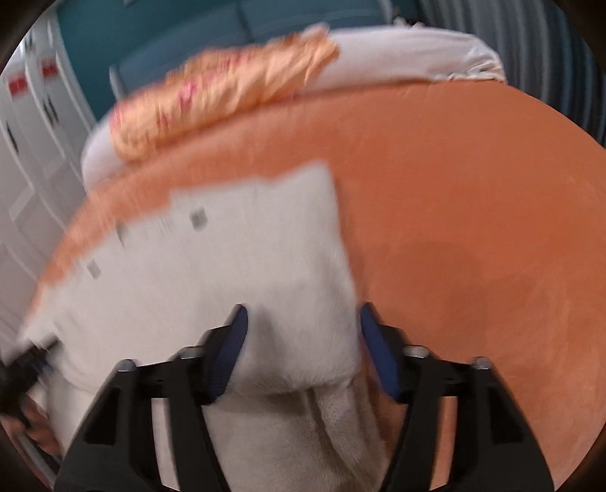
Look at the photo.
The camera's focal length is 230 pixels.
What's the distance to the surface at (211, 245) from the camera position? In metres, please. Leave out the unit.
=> 0.196
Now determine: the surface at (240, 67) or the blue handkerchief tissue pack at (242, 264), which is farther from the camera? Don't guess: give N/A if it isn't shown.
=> N/A
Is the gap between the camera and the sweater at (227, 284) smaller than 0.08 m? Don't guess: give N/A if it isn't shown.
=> no
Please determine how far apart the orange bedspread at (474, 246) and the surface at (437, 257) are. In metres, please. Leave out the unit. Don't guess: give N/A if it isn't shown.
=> 0.034
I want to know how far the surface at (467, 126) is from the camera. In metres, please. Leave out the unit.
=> 0.258
